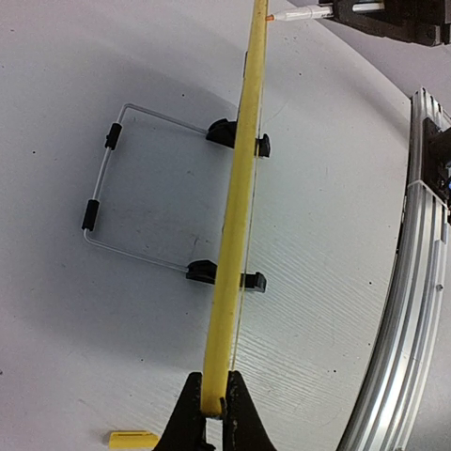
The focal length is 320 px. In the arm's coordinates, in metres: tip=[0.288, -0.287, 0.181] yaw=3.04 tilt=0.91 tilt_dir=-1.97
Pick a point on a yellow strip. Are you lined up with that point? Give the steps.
Yellow strip: pixel (218, 349)
Spot straight below the gripper: (145, 362)
Gap right in the picture ≈ -0.011 m (measured in the arm's xy plane; from this camera angle, the point appears right of the landing spot)
Gap up in the picture ≈ 0.010 m
Picture right, in the arm's axes = (cos(yaw), sin(yaw)) = (cos(3.04), sin(3.04)) = (-0.995, 0.101)
Picture up, in the arm's axes = (-sin(yaw), cos(yaw)) = (-0.101, -0.995)
Move = gap right × picture right + gap up × picture up = -0.011 × (-0.995, 0.101) + 0.010 × (-0.101, -0.995) = (0.010, -0.011) m
New position = tip + move = (0.288, -0.287) + (0.010, -0.011) = (0.298, -0.298) m
Length of the move = √(0.010² + (-0.011)²) = 0.015 m
Lined up (within 0.02 m)? 0.015 < 0.02, so yes
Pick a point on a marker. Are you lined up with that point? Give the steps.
Marker: pixel (324, 13)
Spot straight below the gripper: (145, 362)
Gap right in the picture ≈ 0.071 m
Gap up in the picture ≈ 0.212 m
Picture right, in the arm's axes = (cos(yaw), sin(yaw)) = (cos(3.04), sin(3.04)) = (-0.995, 0.101)
Picture up, in the arm's axes = (-sin(yaw), cos(yaw)) = (-0.101, -0.995)
Move = gap right × picture right + gap up × picture up = 0.071 × (-0.995, 0.101) + 0.212 × (-0.101, -0.995) = (-0.092, -0.204) m
New position = tip + move = (0.288, -0.287) + (-0.092, -0.204) = (0.196, -0.491) m
Length of the move = √((-0.092)² + (-0.204)²) = 0.224 m
Lined up (within 0.02 m)? 0.224 ≥ 0.02, so no
